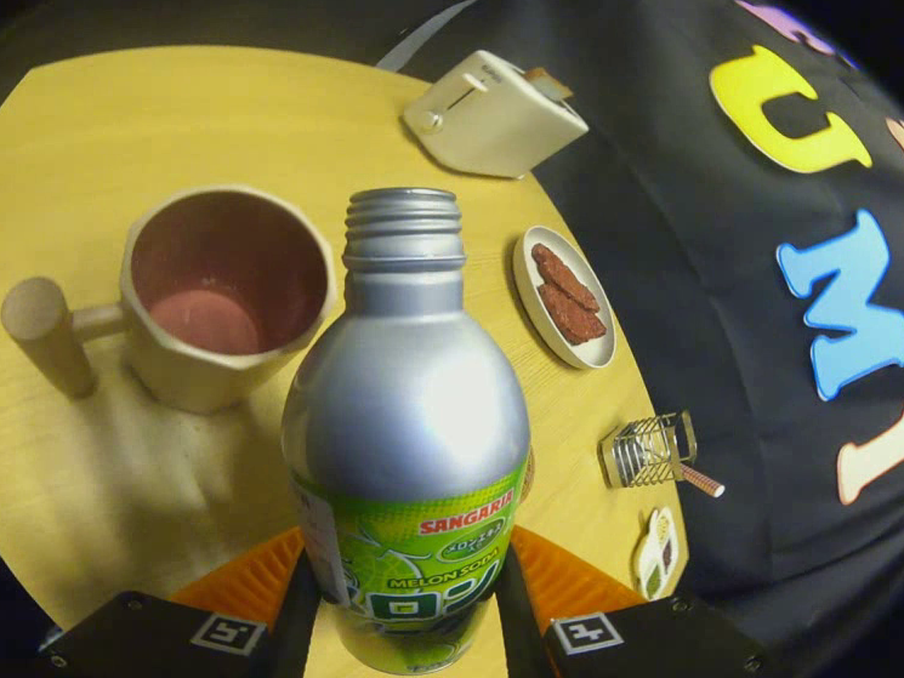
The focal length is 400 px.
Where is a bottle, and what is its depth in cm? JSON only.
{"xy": [407, 450], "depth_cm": 7.6}
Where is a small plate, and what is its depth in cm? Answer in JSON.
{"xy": [590, 355], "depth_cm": 44.4}
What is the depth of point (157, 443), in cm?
18.5
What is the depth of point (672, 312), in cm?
61.5
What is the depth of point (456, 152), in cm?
40.2
